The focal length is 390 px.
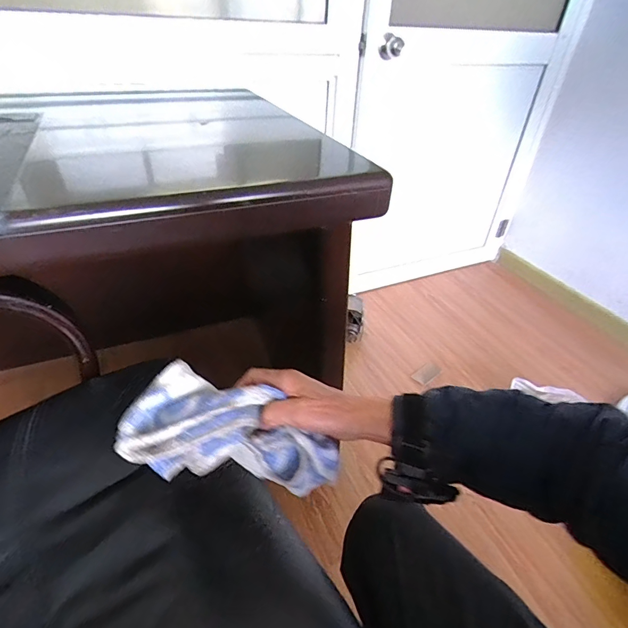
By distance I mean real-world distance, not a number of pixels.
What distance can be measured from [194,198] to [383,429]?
0.344 metres

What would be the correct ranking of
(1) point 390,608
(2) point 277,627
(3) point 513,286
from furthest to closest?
(3) point 513,286 → (1) point 390,608 → (2) point 277,627

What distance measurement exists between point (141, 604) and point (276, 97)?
4.209 ft

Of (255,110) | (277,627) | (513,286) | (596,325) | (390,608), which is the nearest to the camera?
(277,627)

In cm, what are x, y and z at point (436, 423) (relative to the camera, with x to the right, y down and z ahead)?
(12.1, 10.8, 39.0)

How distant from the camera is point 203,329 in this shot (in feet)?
4.561

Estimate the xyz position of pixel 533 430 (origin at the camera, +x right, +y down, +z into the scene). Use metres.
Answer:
(0.203, 0.108, 0.366)

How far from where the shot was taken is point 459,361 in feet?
4.703

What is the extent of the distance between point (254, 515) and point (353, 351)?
0.958m

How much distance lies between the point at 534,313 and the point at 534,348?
237 millimetres

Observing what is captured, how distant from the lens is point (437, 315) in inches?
64.54

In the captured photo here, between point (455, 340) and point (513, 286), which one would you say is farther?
point (513, 286)

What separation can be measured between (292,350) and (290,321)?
4.73 inches

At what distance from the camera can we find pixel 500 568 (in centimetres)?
87.8

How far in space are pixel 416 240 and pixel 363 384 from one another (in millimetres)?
879

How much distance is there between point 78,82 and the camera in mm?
1094

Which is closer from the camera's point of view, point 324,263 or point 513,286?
point 324,263

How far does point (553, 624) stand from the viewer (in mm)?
790

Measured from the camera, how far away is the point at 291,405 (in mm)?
395

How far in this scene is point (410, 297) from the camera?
1.727 meters

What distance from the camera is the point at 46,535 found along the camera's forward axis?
466 mm

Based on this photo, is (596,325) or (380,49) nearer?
(380,49)

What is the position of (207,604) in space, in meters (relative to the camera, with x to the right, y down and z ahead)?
(-0.110, 0.299, 0.406)
